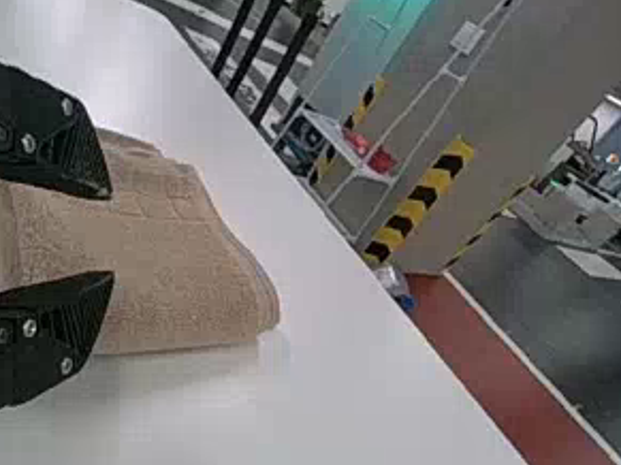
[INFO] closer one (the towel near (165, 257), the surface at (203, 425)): surface at (203, 425)
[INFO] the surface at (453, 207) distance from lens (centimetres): 251.5
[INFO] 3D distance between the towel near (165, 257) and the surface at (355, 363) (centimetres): 19.1
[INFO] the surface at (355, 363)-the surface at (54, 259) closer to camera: surface at (54, 259)
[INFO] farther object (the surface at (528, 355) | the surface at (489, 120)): surface at (528, 355)
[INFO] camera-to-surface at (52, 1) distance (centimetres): 68.5
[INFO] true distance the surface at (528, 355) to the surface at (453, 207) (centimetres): 107.8
